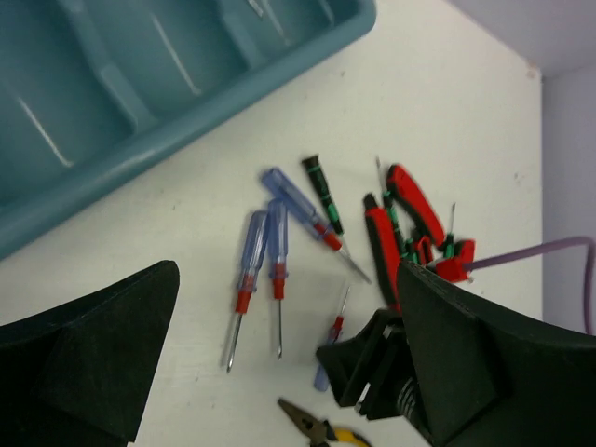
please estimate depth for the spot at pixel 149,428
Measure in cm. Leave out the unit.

31

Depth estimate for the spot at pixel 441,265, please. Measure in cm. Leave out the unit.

31

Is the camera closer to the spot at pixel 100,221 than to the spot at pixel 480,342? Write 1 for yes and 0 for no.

0

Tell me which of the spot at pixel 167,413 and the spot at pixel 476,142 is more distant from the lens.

spot at pixel 476,142

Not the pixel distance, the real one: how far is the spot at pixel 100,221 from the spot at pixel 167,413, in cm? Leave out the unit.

18

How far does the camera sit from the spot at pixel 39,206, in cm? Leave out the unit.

20

